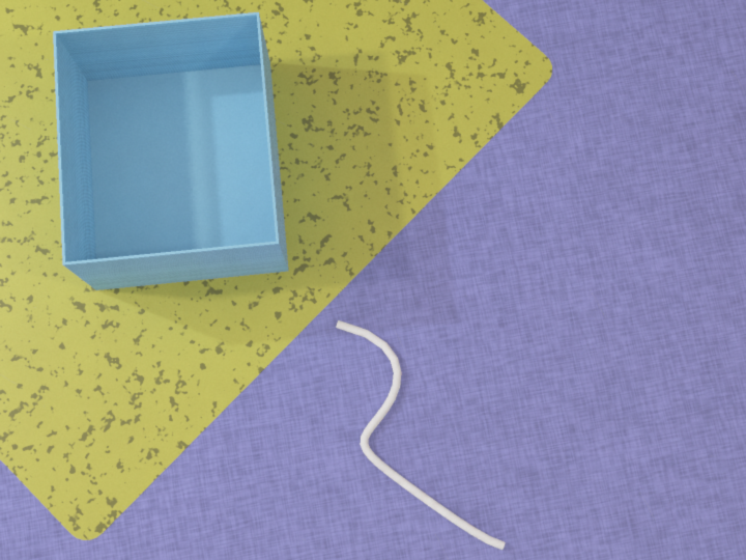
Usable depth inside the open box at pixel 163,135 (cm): 9
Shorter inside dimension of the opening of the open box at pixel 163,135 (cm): 16
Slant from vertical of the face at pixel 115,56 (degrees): 0
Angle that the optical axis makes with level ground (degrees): 78
